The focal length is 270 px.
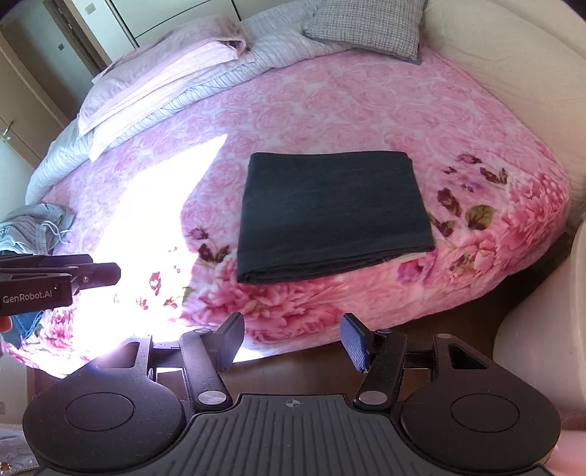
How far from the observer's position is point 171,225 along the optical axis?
0.59 m

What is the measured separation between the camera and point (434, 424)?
0.143ft

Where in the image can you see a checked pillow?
(369, 25)

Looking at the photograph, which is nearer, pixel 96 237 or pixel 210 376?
pixel 210 376

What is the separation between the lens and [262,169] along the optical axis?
531 millimetres

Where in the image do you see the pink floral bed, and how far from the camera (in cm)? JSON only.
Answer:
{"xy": [348, 109], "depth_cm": 62.2}

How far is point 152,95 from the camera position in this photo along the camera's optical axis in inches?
30.04

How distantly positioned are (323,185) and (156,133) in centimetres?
73.6

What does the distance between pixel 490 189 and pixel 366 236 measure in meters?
0.28

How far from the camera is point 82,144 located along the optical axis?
83.2 centimetres

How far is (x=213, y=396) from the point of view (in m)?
0.06

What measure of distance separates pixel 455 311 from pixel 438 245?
54.6 centimetres

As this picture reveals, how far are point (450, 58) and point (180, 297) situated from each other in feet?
3.49

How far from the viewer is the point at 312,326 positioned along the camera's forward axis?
0.54 metres

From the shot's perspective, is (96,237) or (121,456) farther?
(96,237)

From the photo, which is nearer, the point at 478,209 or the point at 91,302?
the point at 478,209

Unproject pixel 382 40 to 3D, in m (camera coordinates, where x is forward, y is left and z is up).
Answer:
(0.650, -0.305, 0.703)

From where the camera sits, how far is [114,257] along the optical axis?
0.60 meters

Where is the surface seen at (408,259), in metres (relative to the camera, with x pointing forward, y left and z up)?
(0.419, -0.196, -0.011)
